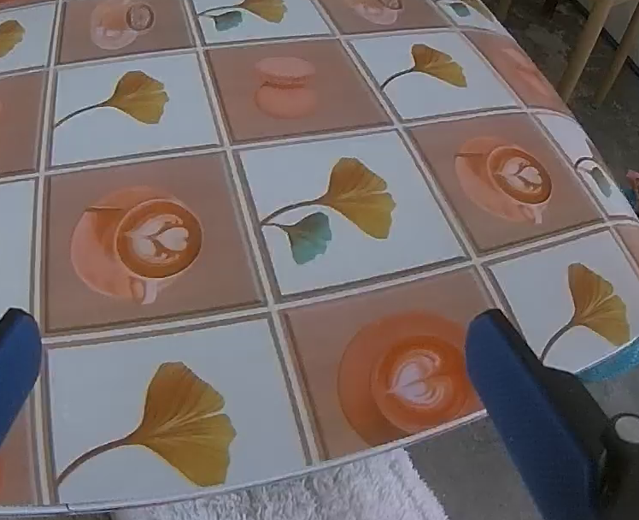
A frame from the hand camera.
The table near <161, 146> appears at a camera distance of 26.0 cm.
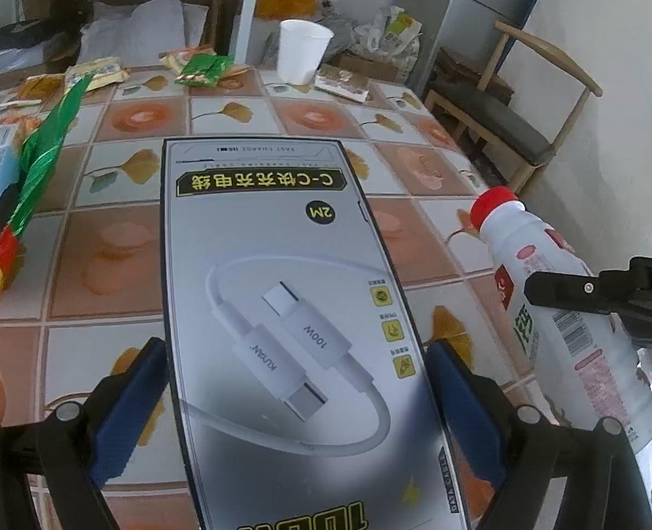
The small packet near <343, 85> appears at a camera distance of 41.6 cm.
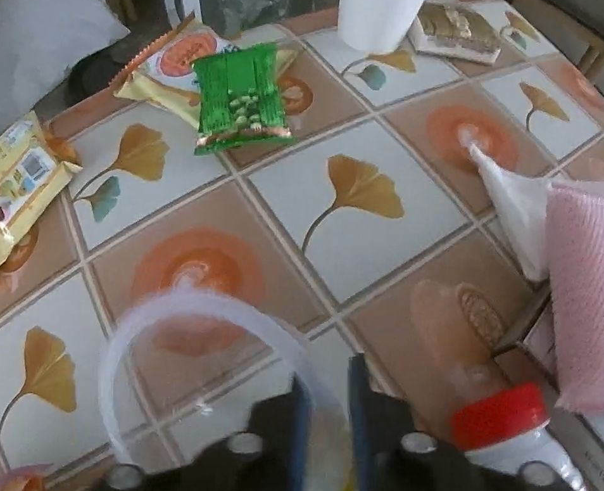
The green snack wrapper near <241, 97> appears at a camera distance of 19.9 cm.
